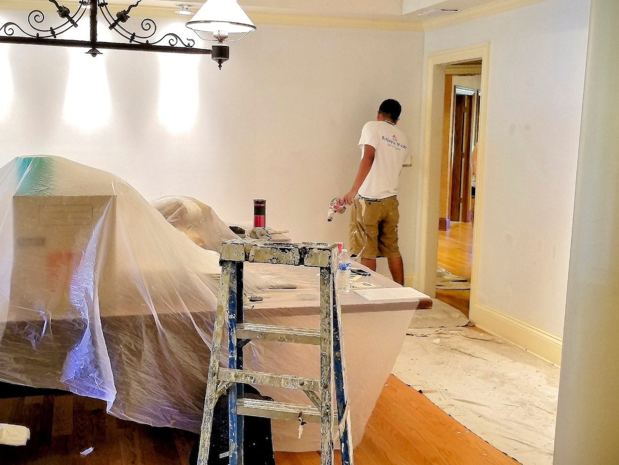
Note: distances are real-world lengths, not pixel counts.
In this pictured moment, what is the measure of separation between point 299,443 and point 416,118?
3492 mm

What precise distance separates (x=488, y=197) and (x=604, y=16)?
3.33m

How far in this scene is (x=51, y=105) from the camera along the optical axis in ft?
16.2

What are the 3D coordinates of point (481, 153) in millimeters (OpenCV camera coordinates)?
(1197, -546, 4912)

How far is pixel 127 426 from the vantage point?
121 inches

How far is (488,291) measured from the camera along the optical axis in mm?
4819

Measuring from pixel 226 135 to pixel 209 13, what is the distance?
8.03 ft

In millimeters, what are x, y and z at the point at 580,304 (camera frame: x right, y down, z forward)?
(619, 165, 1612)

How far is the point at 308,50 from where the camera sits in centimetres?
539

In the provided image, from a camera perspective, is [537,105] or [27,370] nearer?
[27,370]

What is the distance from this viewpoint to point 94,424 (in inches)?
122

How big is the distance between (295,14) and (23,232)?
11.4 ft

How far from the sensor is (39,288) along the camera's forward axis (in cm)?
230

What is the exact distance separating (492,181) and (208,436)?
3.38m

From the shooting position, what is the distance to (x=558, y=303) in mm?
4086

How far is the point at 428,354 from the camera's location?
13.8 ft

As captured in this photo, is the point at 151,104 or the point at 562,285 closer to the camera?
the point at 562,285

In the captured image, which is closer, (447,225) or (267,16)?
(267,16)

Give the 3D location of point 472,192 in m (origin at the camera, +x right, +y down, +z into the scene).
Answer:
(2.39, -0.59, 10.35)

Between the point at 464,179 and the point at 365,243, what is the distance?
18.7ft

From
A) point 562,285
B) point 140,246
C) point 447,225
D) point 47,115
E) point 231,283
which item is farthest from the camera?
point 447,225

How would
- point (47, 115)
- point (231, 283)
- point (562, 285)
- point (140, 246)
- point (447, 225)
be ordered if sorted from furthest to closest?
point (447, 225) > point (47, 115) > point (562, 285) > point (140, 246) > point (231, 283)

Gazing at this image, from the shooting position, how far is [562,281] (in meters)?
4.02
